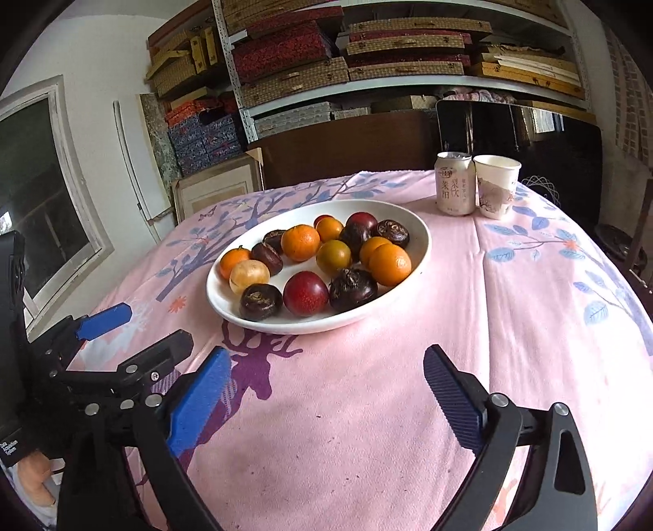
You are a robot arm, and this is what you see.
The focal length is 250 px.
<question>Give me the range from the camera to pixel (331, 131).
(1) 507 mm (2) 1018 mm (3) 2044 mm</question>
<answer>(2) 1018 mm</answer>
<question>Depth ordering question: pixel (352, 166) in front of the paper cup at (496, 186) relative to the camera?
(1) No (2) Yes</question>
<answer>(1) No</answer>
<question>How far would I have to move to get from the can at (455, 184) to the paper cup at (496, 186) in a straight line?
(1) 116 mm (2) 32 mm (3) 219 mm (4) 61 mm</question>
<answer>(4) 61 mm</answer>
